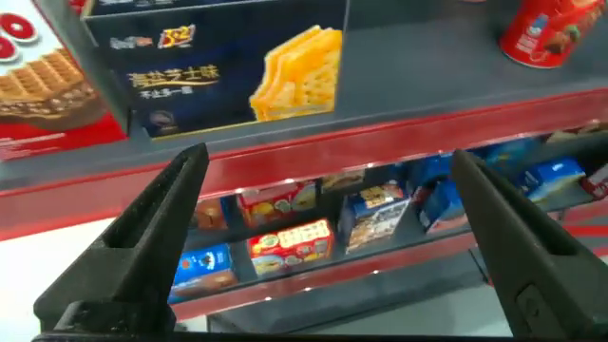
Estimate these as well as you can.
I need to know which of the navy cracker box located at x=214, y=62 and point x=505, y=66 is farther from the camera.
My answer is point x=505, y=66.

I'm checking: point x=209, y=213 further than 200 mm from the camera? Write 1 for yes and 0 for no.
1

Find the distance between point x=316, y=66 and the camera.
Estimated at 189 mm.

